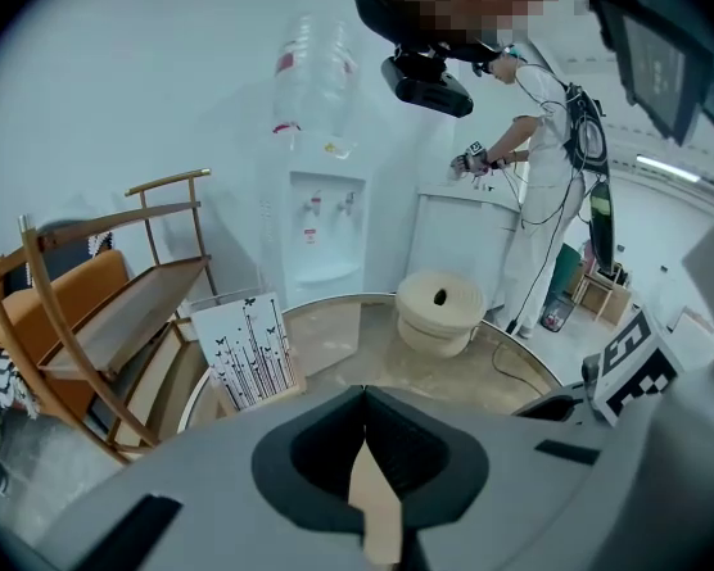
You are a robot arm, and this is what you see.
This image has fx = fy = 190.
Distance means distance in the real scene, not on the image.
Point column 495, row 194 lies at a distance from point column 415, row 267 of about 0.62 m.
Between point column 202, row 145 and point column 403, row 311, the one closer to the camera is point column 403, row 311.
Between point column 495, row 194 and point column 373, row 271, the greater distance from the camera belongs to point column 373, row 271.
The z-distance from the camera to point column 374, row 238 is 1.07 m.
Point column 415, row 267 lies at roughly 1.18 m from the camera.
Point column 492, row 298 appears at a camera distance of 1.03 m.
